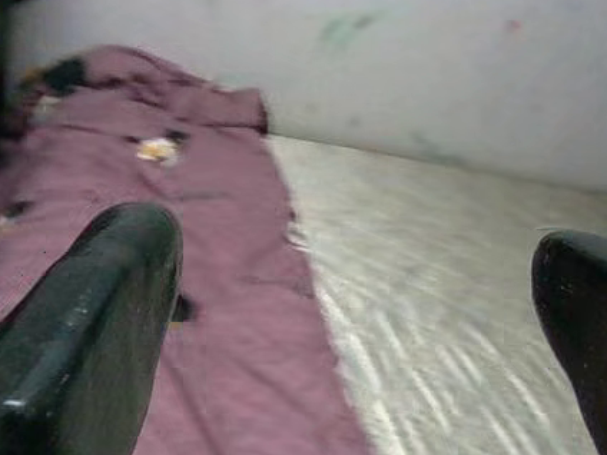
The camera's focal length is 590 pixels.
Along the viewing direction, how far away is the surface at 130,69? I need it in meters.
1.222 m

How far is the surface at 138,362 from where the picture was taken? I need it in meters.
0.083 m

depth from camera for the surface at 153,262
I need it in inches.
3.4 in

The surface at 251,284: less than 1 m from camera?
yes

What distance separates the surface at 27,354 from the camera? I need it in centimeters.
6.1 cm

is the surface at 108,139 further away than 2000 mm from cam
no

